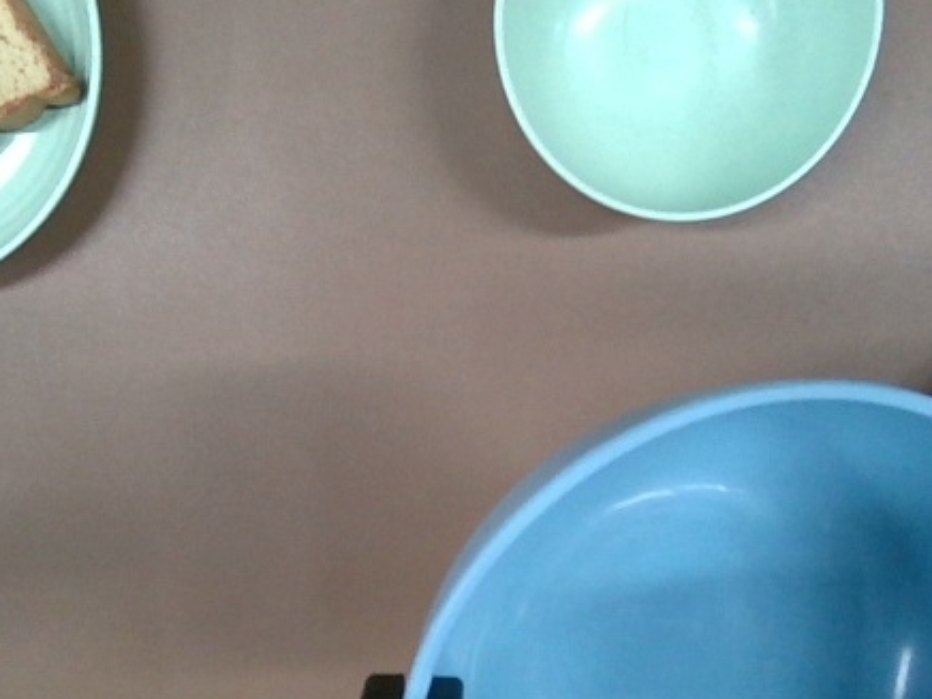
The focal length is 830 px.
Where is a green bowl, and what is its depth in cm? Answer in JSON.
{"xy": [687, 58], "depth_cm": 33.2}
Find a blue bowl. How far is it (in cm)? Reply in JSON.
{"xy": [806, 614], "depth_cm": 18.7}
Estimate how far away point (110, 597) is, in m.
0.386
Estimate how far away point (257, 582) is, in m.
0.384
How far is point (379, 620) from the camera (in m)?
0.389
